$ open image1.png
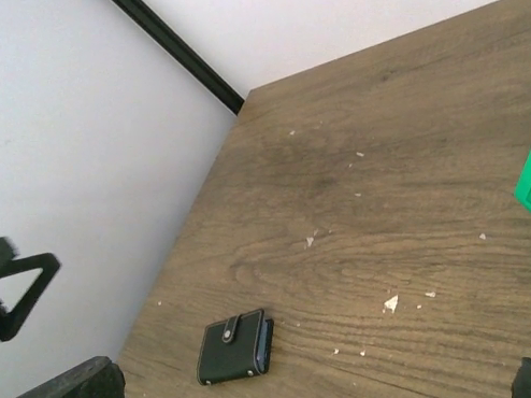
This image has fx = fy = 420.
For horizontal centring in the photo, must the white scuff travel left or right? left
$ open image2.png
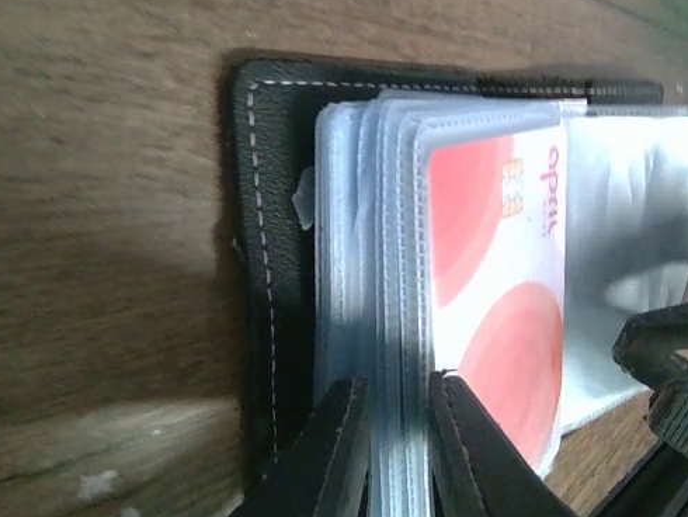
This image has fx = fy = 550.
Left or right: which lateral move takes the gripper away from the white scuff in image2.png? right
